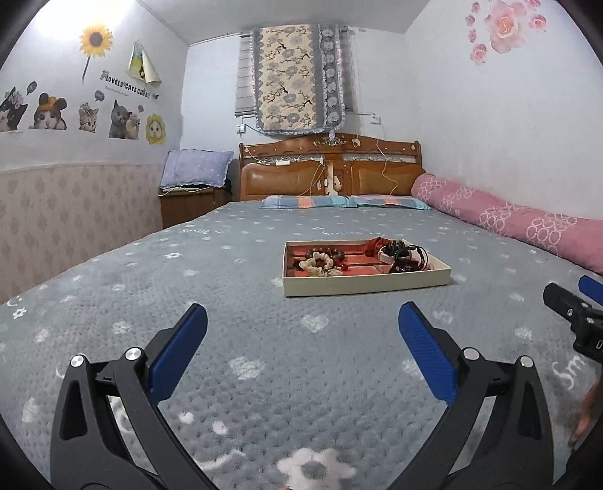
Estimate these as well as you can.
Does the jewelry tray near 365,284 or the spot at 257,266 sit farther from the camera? the spot at 257,266
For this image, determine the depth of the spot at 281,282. 445 mm
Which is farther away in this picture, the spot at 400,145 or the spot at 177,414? the spot at 400,145
